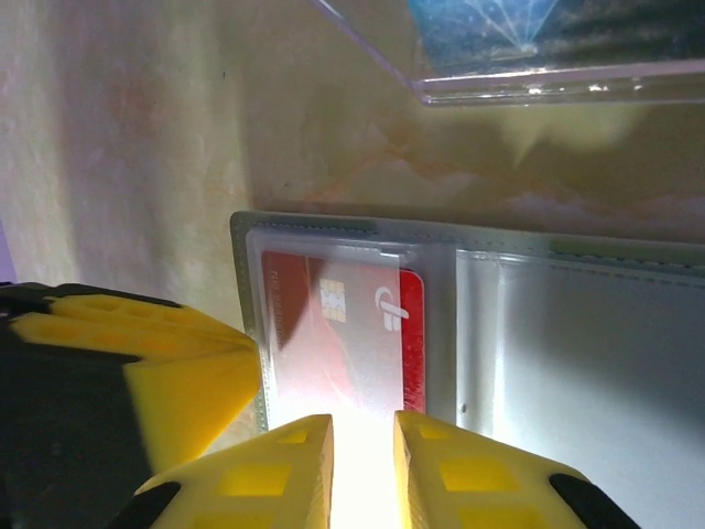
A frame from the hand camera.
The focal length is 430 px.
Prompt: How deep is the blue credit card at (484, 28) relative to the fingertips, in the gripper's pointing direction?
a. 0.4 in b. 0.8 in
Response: a.

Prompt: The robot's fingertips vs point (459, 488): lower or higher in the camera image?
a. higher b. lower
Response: a.

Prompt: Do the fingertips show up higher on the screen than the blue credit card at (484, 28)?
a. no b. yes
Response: a.

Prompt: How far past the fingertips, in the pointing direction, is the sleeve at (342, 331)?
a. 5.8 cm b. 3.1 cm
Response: b.

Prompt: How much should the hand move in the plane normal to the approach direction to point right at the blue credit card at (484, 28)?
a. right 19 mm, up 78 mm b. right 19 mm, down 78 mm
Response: a.

